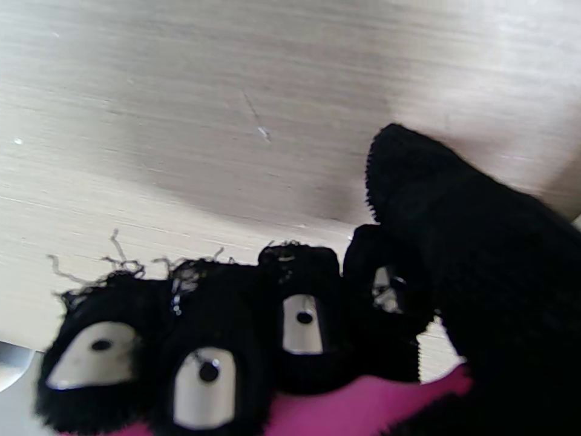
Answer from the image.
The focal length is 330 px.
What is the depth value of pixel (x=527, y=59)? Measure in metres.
Approximately 0.082m
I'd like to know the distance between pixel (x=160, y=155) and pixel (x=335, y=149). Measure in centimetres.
Approximately 6.5cm
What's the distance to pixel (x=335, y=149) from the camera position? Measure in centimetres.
Approximately 10.9cm
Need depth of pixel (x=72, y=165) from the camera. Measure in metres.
Approximately 0.134m
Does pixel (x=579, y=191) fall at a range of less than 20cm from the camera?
Yes
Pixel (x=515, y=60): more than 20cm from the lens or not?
No
